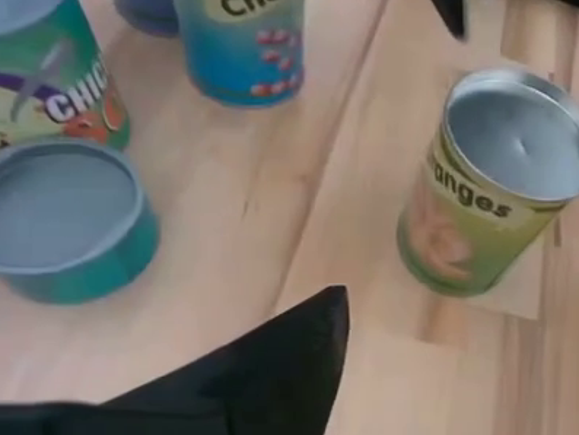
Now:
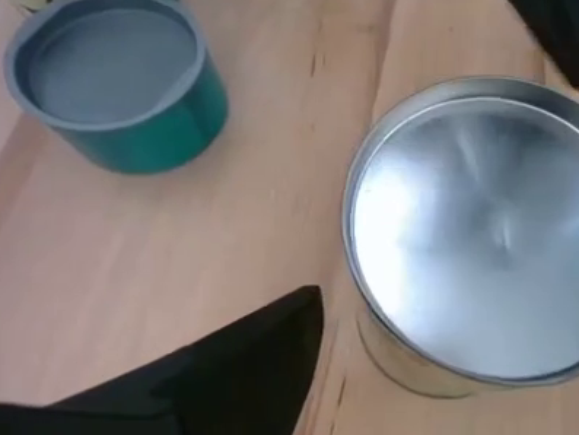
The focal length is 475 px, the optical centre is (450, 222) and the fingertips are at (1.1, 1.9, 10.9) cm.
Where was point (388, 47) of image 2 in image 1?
[317, 195]
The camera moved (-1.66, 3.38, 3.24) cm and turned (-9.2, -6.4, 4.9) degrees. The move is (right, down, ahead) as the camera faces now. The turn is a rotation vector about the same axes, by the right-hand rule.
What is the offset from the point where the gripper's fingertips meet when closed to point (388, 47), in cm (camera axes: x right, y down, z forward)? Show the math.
Match in image 1: (317, 195)
Lens distortion: small
Corrected for the turn = (317, 195) rotated by (9.2, 6.4, -4.9) degrees = (366, 128)
Shift in y = 128 - 47 = 81 px
Pixels from centre = 128 - 222 = -94 px
Depth = (focal length * move down - pixels from centre * move ahead) / shift = (475 * 3.38 - (-94) * 3.24) / 81 = (1605.5 - (-304.56)) / 81 = 1910.06 / 81 = 23.6 cm
Right of the camera = (x - centre x) * depth / focal length = (388 - 450) * 23.6 / 475 = -3.1 cm
Down from the camera = (y - centre y) * depth / focal length = (47 - 222) * 23.6 / 475 = -8.7 cm
Offset = (right, down, depth) - fingertips = (-3.1, -8.7, 23.6) - (1.1, 1.9, 10.9) = (-4.2, -10.6, 12.7) cm
Between the fingers? no
